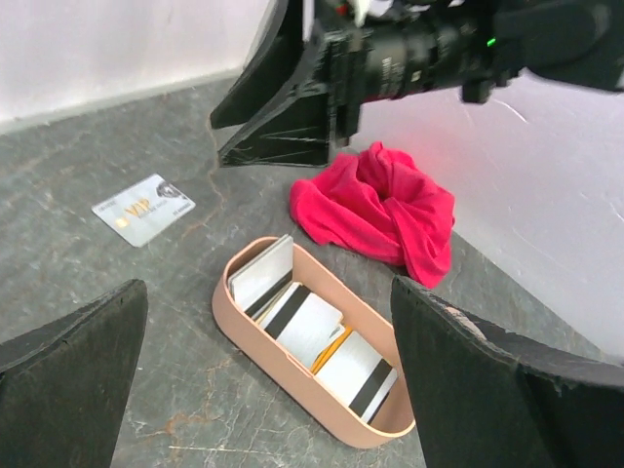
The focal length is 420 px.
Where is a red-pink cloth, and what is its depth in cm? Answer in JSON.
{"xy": [373, 209], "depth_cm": 46.0}
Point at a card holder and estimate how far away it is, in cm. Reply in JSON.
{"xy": [359, 434], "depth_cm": 30.6}
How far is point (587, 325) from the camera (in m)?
0.596
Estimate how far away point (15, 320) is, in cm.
28.8
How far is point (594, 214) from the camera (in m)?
0.543
